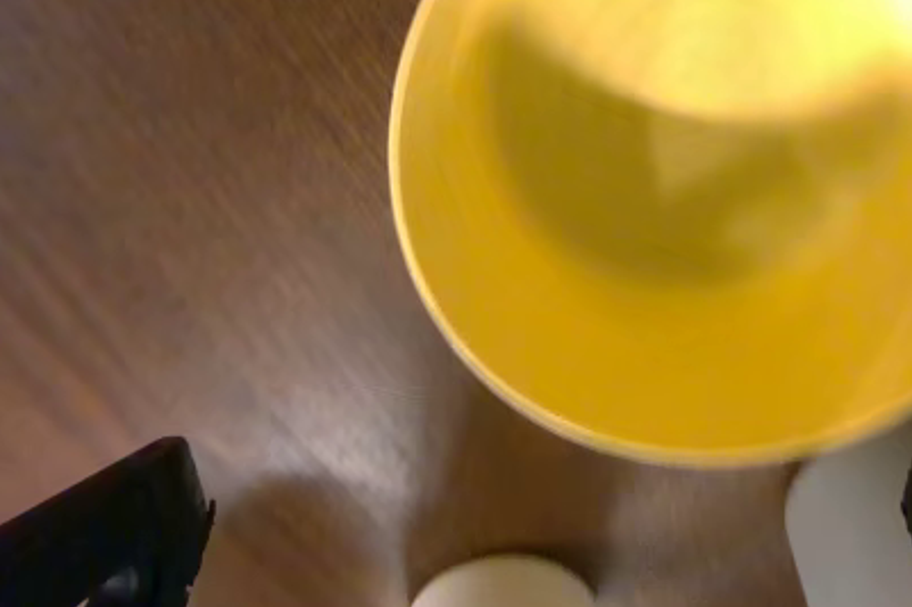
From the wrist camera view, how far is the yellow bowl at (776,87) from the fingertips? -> My estimate: 0.099 m.
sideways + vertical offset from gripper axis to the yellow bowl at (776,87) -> The gripper should go 0.046 m to the right and 0.027 m up.
